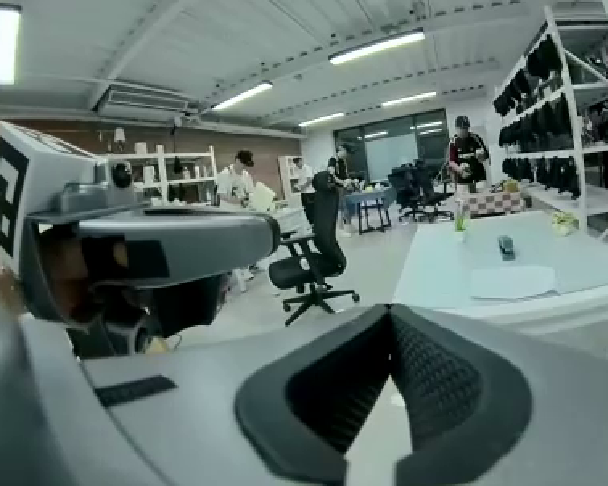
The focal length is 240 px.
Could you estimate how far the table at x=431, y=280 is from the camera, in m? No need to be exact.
0.61 m
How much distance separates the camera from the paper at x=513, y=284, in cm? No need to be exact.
44 cm
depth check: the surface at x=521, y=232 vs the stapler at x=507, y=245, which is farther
the surface at x=521, y=232
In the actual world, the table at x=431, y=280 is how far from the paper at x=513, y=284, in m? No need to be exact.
0.22 m
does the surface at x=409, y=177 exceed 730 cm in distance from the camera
nope
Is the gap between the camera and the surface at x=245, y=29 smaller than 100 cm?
nope
